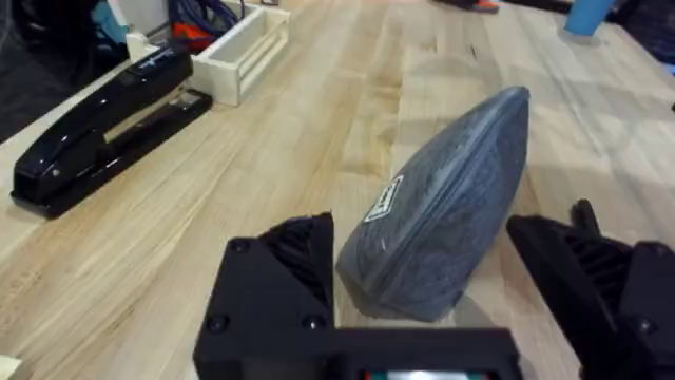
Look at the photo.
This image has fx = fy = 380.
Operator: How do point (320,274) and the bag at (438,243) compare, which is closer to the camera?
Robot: point (320,274)
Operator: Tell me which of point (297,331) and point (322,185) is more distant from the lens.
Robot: point (322,185)
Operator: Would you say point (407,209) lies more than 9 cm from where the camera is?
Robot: yes
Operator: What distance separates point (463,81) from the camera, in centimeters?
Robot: 51.7 cm
